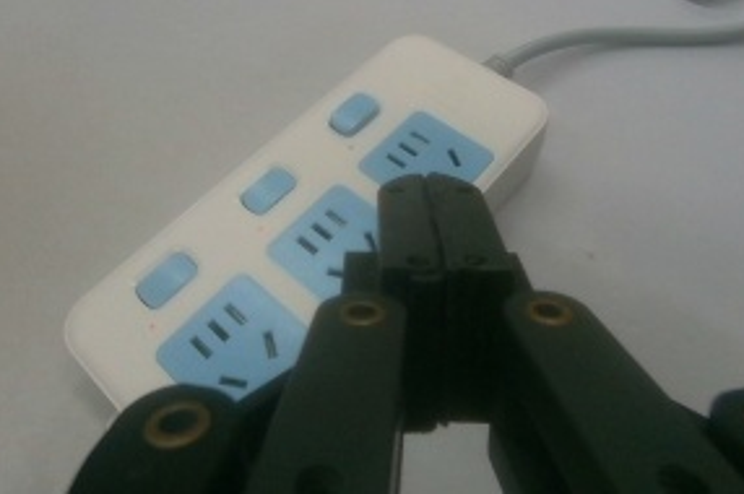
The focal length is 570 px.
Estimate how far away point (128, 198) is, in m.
0.223
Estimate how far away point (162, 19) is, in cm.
28.6
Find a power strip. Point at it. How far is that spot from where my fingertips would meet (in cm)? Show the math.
Where the fingertips would meet: pixel (418, 225), depth: about 11.2 cm
Power strip: pixel (196, 315), depth: about 16.2 cm
Ahead = object depth - fingertip depth = 16.2 - 11.2 = 5.0 cm
Right of the fingertips: about -6.0 cm
Down from the fingertips: about 3.0 cm
Total distance = sqrt(ahead^2 + right^2 + down^2) = sqrt(5.0^2 + (-6.0)^2 + 3.0^2) = 8.4 cm
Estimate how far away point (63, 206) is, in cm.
22.2
